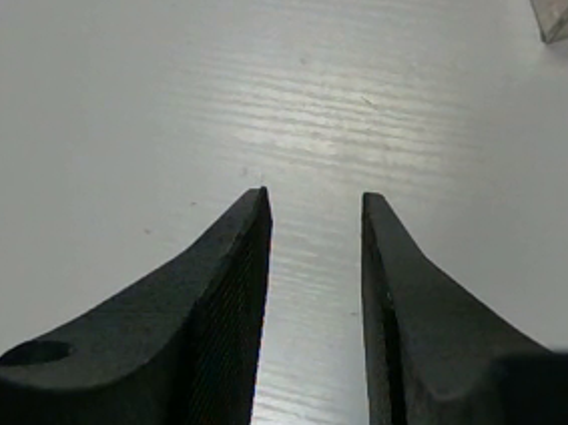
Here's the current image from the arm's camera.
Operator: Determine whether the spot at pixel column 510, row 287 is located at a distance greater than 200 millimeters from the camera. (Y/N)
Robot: Y
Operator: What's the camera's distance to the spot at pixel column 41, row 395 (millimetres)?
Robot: 49 millimeters
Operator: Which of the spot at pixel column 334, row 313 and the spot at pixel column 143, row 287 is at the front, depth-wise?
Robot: the spot at pixel column 143, row 287
